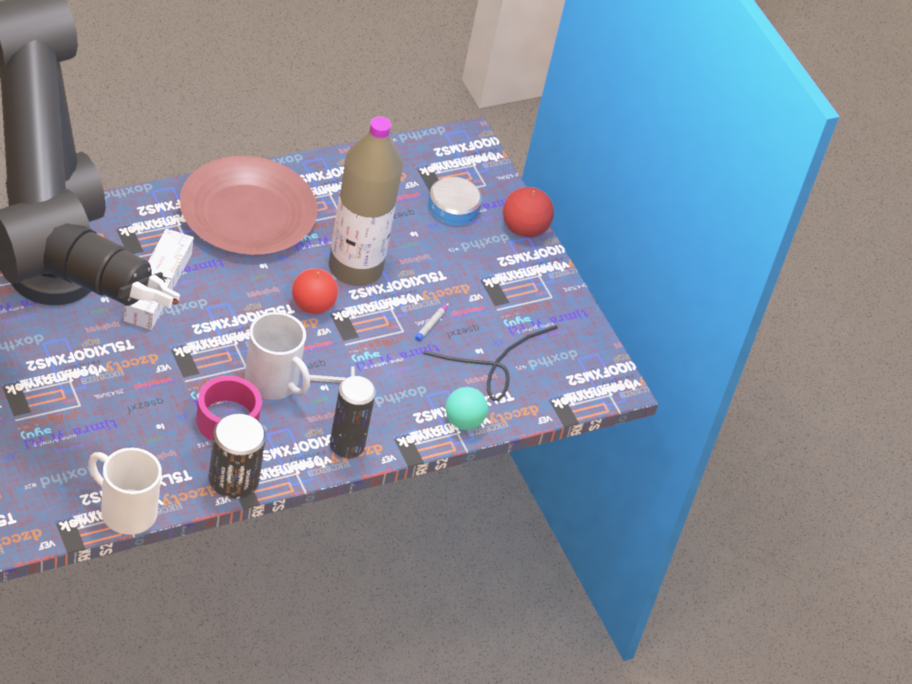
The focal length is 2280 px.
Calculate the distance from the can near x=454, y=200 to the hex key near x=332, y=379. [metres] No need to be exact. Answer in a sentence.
Measured point to point, the can near x=454, y=200 and the hex key near x=332, y=379 are 0.4 metres apart.
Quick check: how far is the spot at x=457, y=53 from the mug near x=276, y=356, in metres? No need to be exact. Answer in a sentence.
The straight-line distance between the spot at x=457, y=53 and the mug near x=276, y=356 is 2.0 metres.
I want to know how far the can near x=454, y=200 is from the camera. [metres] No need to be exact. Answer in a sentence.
Along the camera's viewing axis, the can near x=454, y=200 is 3.7 metres out.
